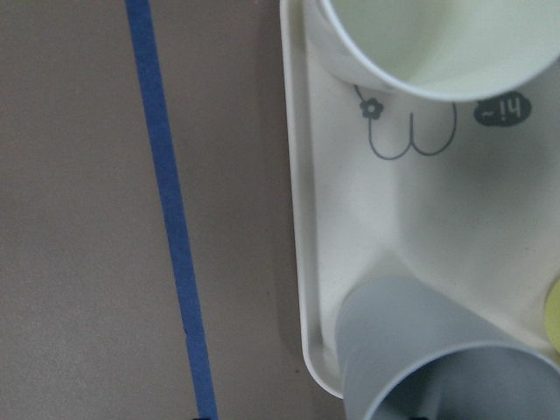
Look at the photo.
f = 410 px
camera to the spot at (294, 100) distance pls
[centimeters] 18.0 cm.
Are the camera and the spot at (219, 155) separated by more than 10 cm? Yes.
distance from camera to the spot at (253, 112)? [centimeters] 18.4 cm.
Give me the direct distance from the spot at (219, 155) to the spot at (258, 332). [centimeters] 9.2 cm.
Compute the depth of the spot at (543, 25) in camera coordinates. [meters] 0.114 m.
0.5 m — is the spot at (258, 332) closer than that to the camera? Yes.
